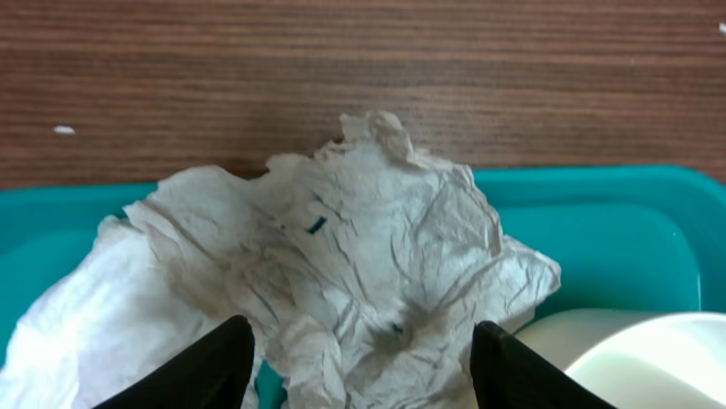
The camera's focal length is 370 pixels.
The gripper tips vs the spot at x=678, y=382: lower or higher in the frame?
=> higher
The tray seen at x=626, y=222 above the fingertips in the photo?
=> yes
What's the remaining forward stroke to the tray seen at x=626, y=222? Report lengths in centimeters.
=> approx. 6.0 cm
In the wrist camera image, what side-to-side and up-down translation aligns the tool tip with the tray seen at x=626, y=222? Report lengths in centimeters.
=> 10.7 cm to the right, 0.1 cm up
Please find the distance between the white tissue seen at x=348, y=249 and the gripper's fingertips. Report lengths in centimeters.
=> approx. 3.5 cm
